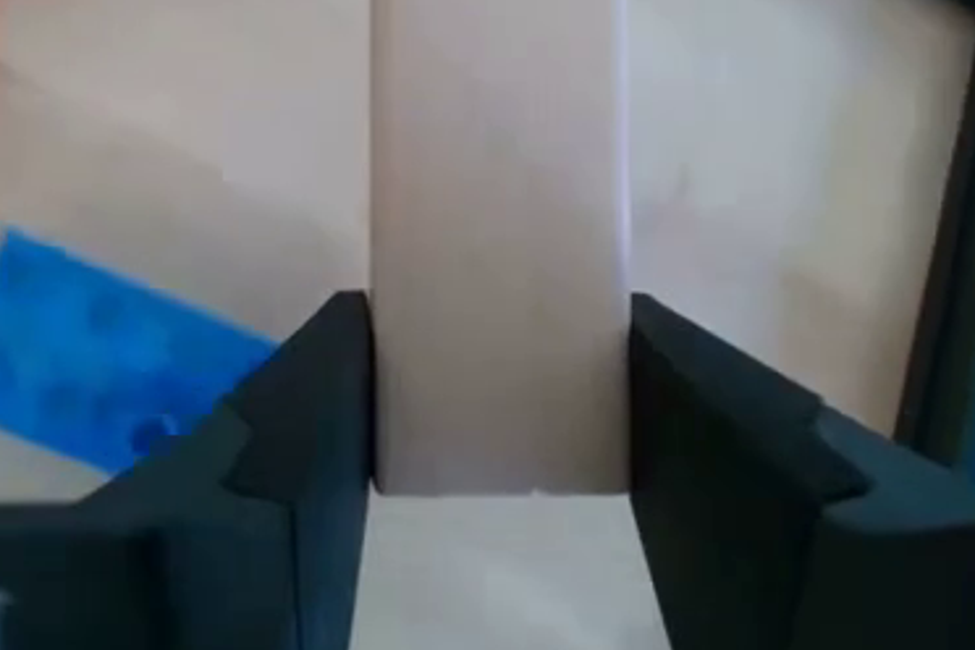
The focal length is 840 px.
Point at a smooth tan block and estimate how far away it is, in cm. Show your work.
Location: (496, 27)
Edges: (373, 225), (627, 225)
Span in pixels = 627 - 373 = 254 px
Actual span ≈ 2.8 cm
Depth = focal length * actual span / span in pixels = 840 * 2.8 / 254 = 9.3 cm
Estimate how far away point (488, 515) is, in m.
0.18
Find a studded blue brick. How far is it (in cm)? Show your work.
Location: (77, 357)
Edges: (60, 448), (132, 282)
Span in pixels = sqrt((132 - 60)^2 + (448 - 282)^2) = 181 px
Actual span ≈ 3.1 cm
Depth = focal length * actual span / span in pixels = 840 * 3.1 / 181 = 14.4 cm
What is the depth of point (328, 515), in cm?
7.9
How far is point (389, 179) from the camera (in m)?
0.09
